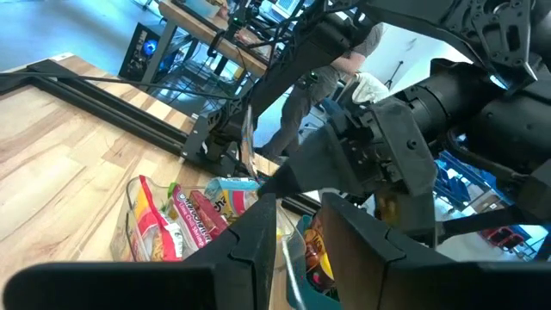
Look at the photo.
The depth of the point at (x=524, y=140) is 17.6 cm.
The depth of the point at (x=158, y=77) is 220.3 cm.
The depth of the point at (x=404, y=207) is 22.6 cm.
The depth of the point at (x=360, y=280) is 7.1 cm.
